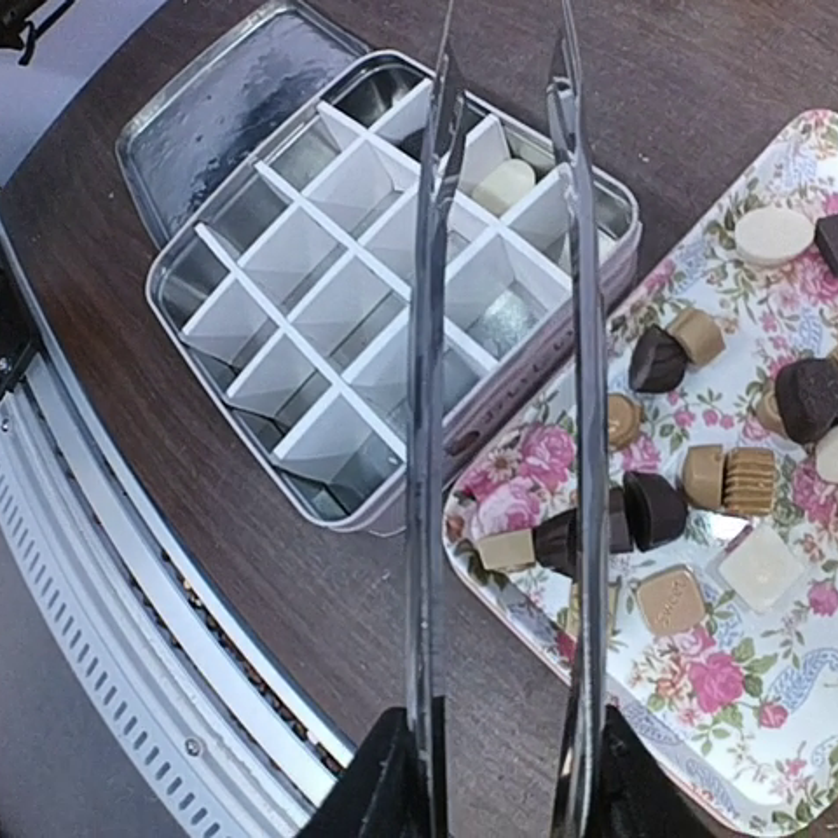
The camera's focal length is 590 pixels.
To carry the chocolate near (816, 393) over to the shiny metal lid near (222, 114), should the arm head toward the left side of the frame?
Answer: yes
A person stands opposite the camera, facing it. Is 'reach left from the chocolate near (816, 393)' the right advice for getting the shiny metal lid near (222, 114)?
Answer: no
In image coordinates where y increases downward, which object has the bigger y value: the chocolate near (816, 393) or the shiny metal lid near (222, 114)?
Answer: the chocolate
